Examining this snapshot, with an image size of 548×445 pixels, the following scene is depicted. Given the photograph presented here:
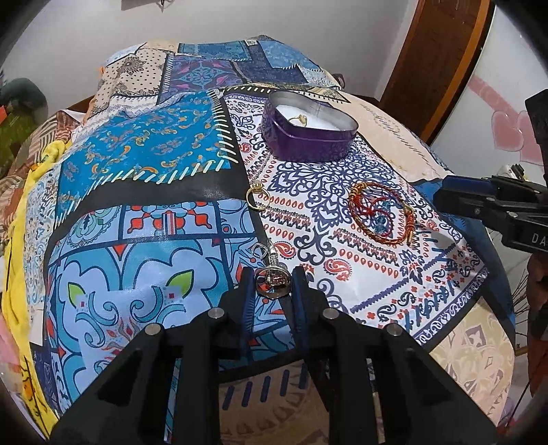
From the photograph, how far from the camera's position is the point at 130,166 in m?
0.14

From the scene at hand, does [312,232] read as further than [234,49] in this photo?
No

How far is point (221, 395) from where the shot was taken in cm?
7.7

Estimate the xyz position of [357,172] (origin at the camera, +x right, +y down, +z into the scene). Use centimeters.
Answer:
(7.9, -4.6, 18.8)

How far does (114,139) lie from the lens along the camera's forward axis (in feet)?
0.55

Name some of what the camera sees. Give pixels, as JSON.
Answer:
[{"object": "silver ring", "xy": [273, 281]}]

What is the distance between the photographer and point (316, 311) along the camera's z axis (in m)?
0.08

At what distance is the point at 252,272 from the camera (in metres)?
0.12

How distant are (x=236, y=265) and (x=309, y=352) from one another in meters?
0.07

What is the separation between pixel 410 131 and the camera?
322mm

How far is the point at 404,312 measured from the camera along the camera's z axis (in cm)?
10.4

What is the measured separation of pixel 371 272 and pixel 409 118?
2047 mm

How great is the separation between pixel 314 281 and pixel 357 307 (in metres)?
0.03

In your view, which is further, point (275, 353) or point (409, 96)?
point (409, 96)

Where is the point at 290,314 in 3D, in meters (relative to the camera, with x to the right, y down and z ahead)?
(0.009, 0.053, 0.111)

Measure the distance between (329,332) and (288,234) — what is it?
0.08 meters

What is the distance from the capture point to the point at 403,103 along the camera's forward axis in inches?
58.59

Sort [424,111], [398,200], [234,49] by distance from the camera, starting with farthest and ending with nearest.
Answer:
[424,111]
[234,49]
[398,200]
